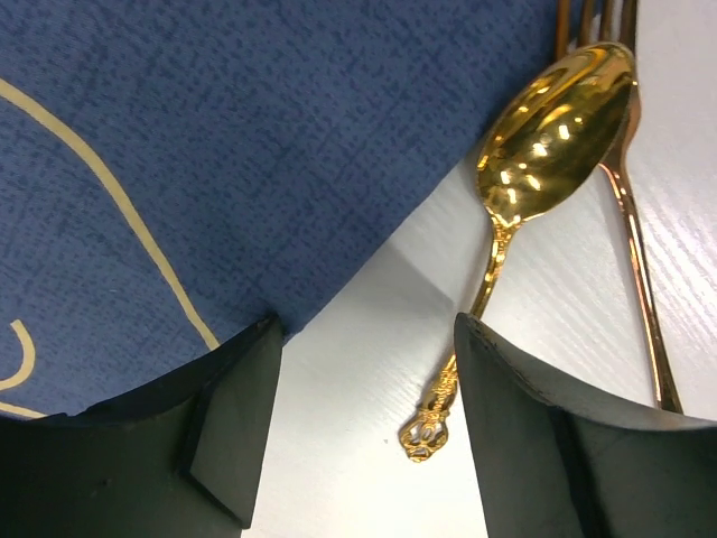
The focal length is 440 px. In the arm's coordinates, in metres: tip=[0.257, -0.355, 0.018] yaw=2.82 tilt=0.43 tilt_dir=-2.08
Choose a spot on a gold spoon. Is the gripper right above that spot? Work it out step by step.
Gold spoon: pixel (546, 142)
Spot straight below the gripper: (366, 321)
Error right in the image: about 0.045 m
Error up in the image: about 0.062 m
Image right, in the arm's axes = (cos(yaw), sin(yaw)) = (cos(2.82), sin(2.82)) = (-0.949, 0.316)
Image up, in the arm's axes = (-sin(yaw), cos(yaw)) = (-0.316, -0.949)
Move = error right * image right + error up * image up = 0.045 * (-0.949, 0.316) + 0.062 * (-0.316, -0.949) = (-0.062, -0.045) m
Target = tip + move = (0.257, -0.355) + (-0.062, -0.045) = (0.195, -0.400) m
Distance to move = sqrt((-0.062)^2 + (-0.045)^2) = 0.077 m
Lined up (within 0.02 m)? 0.077 >= 0.02, so no
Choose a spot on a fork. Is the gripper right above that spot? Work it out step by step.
Fork: pixel (613, 165)
Spot straight below the gripper: (366, 321)
Error right in the image: about 0.072 m
Error up in the image: about 0.053 m
Image right, in the arm's axes = (cos(yaw), sin(yaw)) = (cos(2.82), sin(2.82)) = (-0.949, 0.316)
Image up, in the arm's axes = (-sin(yaw), cos(yaw)) = (-0.316, -0.949)
Move = error right * image right + error up * image up = 0.072 * (-0.949, 0.316) + 0.053 * (-0.316, -0.949) = (-0.085, -0.028) m
Target = tip + move = (0.257, -0.355) + (-0.085, -0.028) = (0.172, -0.383) m
Distance to move = sqrt((-0.085)^2 + (-0.028)^2) = 0.089 m
Lined up (within 0.02 m)? 0.089 >= 0.02, so no
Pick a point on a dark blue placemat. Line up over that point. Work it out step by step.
Dark blue placemat: pixel (210, 157)
Spot straight below the gripper: (366, 321)
Error right in the image: about -0.043 m
Error up in the image: about 0.059 m
Image right, in the arm's axes = (cos(yaw), sin(yaw)) = (cos(2.82), sin(2.82)) = (-0.949, 0.316)
Image up, in the arm's axes = (-sin(yaw), cos(yaw)) = (-0.316, -0.949)
Move = error right * image right + error up * image up = -0.043 * (-0.949, 0.316) + 0.059 * (-0.316, -0.949) = (0.022, -0.070) m
Target = tip + move = (0.257, -0.355) + (0.022, -0.070) = (0.279, -0.425) m
Distance to move = sqrt(0.022^2 + (-0.070)^2) = 0.073 m
Lined up before moving (within 0.02 m)? 0.073 >= 0.02, so no
